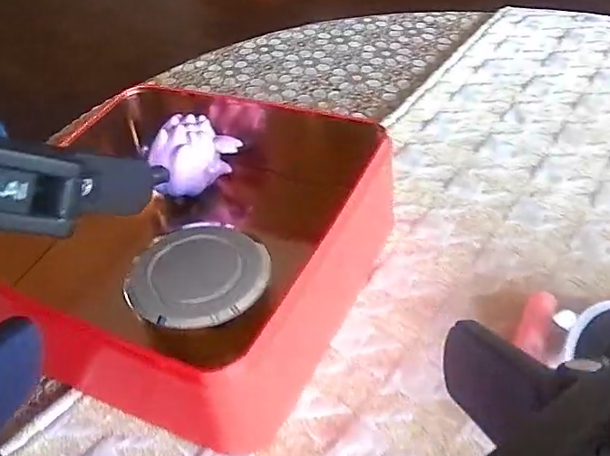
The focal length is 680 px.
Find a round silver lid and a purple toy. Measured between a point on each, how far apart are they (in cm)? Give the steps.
Round silver lid: at (202, 277), depth ≈ 33.1 cm
Purple toy: at (187, 146), depth ≈ 39.4 cm
Offset across the image ≈ 6.8 cm
Depth offset = 39.4 - 33.1 = 6.3 cm
Straight-line distance = √(offset across the image² + depth offset²) = √(6.8² + 6.3²) = 9.3 cm
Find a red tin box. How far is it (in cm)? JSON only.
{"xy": [307, 186], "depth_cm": 41.1}
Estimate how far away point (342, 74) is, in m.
0.536
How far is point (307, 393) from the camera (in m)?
0.305
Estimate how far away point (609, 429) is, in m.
0.077
